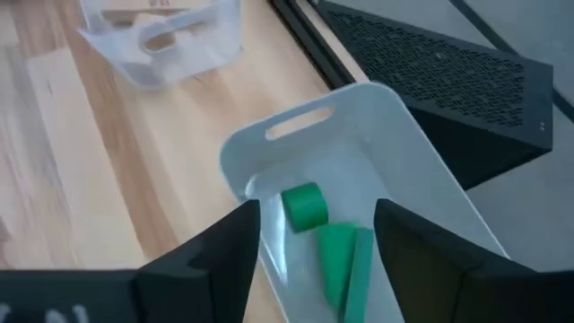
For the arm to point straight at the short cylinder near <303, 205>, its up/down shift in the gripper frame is 5.7 cm down.
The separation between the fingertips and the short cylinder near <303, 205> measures 12.1 cm.
